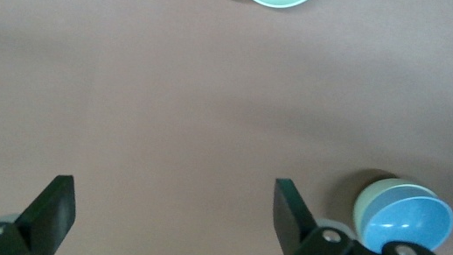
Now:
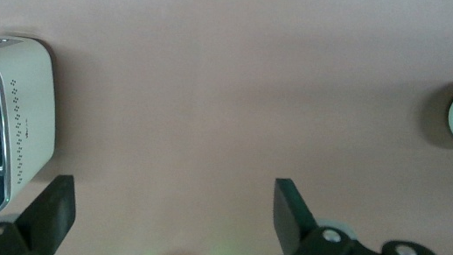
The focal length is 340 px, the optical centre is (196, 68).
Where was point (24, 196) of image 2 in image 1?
out of view
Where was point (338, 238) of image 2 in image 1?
on the gripper
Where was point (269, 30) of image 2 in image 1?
[180, 71]
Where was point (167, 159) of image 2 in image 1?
[36, 191]
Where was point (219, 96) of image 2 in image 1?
[108, 133]
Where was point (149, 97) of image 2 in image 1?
[25, 117]
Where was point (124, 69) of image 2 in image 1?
[1, 79]
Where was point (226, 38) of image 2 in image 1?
[128, 70]
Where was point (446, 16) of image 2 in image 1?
[375, 97]
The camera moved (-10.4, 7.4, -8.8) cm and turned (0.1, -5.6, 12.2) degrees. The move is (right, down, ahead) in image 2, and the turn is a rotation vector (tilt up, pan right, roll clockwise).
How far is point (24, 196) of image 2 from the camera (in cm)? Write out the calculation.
In image 1: out of view, so can't triangulate
Estimated depth ≈ 69.5 cm
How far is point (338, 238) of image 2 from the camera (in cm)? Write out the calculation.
In image 1: it moves with the camera, so can't triangulate
Estimated depth ≈ 10.3 cm
